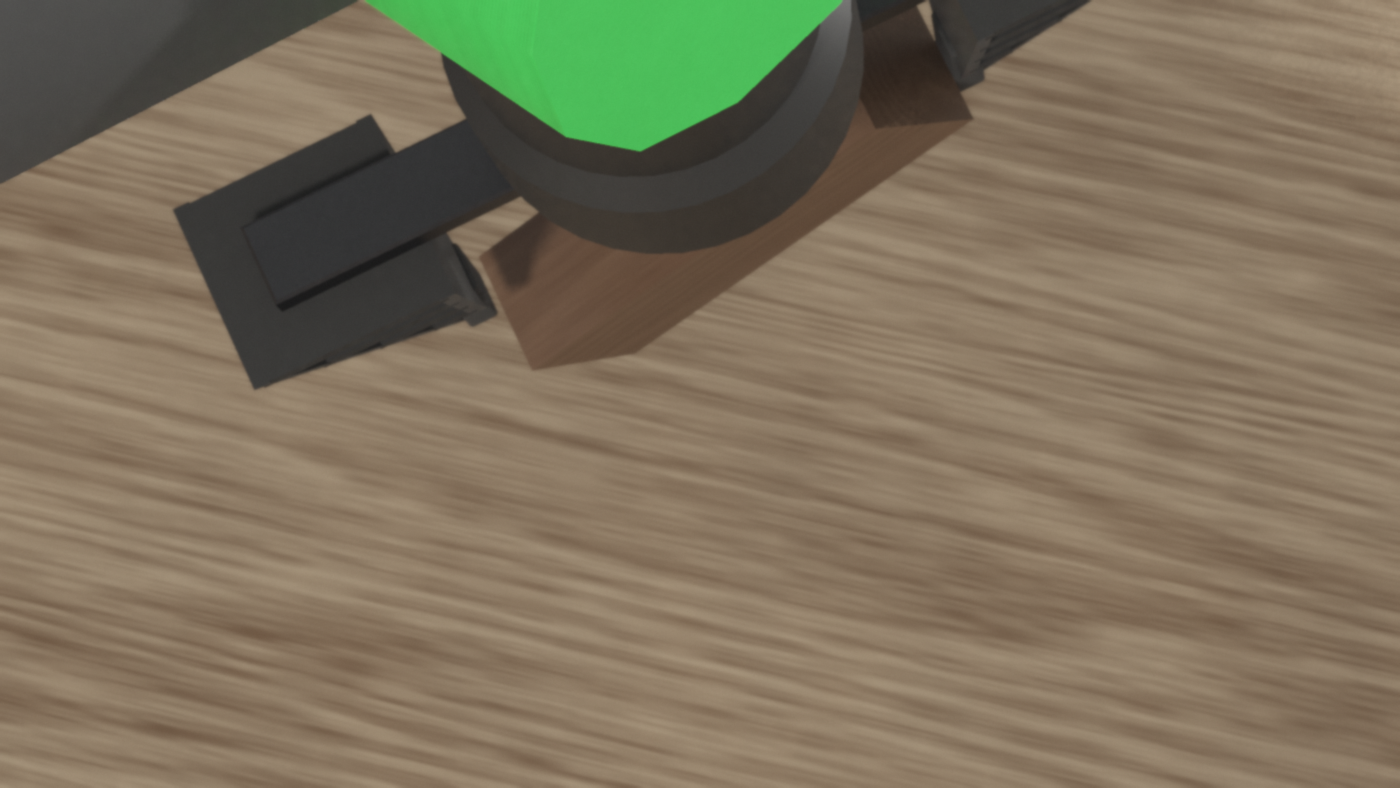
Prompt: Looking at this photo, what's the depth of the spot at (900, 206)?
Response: 96.6 cm

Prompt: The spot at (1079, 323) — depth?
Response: 94.7 cm

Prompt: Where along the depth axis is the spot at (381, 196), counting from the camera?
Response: 57.9 cm

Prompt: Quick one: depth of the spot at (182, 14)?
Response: 35.7 cm

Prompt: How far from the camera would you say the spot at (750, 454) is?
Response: 92.7 cm

